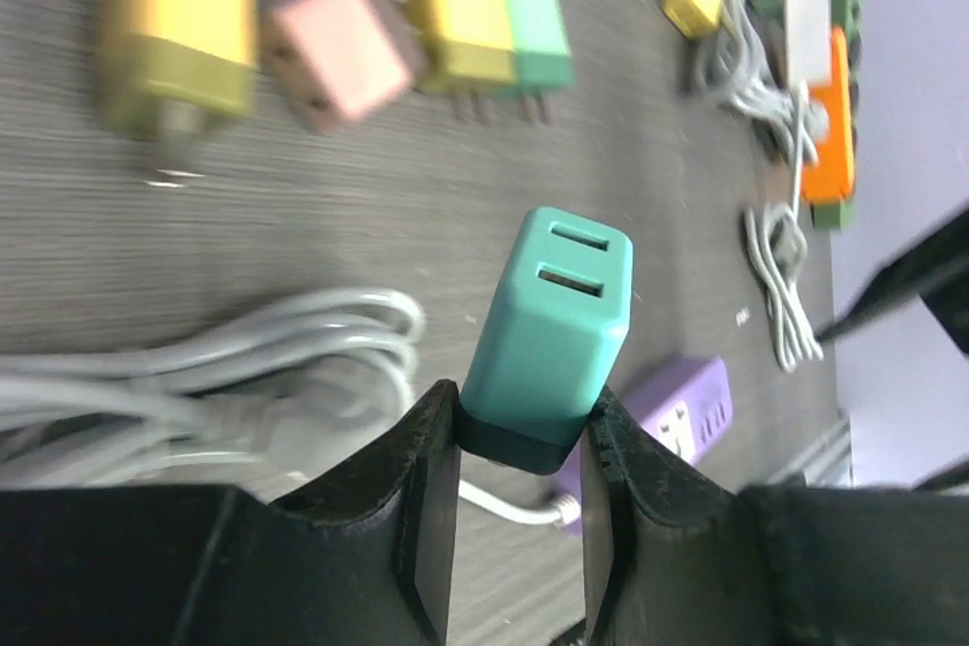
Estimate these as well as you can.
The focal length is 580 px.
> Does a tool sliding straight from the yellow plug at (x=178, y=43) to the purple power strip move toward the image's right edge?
yes
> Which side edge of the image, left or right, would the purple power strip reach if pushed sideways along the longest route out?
left
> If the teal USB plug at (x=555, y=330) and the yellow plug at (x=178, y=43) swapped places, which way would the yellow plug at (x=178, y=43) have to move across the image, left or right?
right
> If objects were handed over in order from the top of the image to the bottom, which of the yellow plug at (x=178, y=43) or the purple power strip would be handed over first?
the yellow plug
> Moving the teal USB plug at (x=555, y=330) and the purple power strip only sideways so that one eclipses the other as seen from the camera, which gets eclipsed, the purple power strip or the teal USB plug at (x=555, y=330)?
the purple power strip
